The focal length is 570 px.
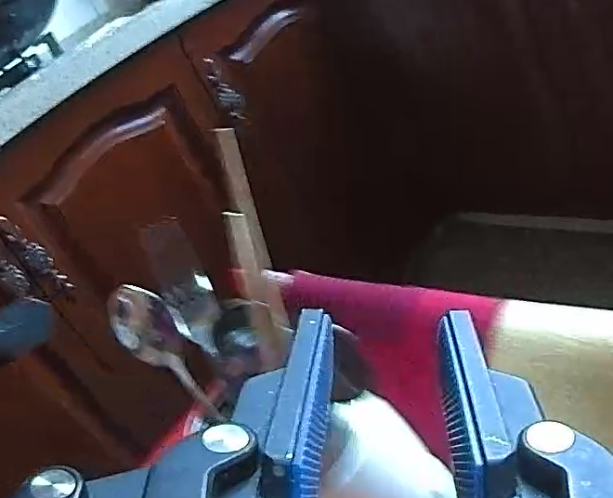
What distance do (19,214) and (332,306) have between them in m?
0.521

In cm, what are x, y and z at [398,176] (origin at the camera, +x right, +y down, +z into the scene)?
(20.0, -15.7, 122.9)

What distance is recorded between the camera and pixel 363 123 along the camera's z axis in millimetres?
1140

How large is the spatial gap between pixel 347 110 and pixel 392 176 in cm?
19.5

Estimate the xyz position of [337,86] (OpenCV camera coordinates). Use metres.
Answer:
(0.058, -0.313, 1.080)

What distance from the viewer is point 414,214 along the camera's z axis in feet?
4.210

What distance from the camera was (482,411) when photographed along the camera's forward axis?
0.294 ft

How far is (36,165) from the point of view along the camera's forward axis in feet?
2.409

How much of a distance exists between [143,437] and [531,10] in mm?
950

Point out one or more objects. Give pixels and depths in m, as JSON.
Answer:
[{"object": "metal spoon", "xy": [147, 324], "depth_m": 0.268}]

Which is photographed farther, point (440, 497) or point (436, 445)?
point (436, 445)

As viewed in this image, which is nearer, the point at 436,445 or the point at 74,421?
the point at 436,445

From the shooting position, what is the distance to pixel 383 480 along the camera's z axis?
0.785 feet

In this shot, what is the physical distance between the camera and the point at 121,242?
32.85 inches

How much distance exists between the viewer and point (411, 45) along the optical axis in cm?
105.4

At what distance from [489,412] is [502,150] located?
43.05 inches

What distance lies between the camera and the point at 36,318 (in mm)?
219

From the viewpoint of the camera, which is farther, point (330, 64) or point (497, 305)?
point (330, 64)
